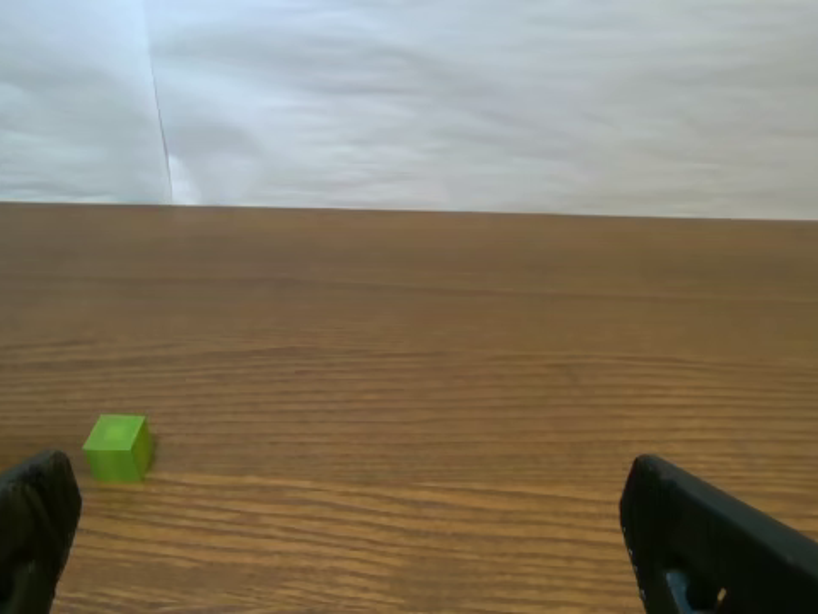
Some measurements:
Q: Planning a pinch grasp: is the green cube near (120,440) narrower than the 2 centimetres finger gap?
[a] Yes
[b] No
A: b
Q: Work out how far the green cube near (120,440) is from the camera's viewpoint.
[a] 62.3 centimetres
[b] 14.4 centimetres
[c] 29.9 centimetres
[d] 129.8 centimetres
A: c
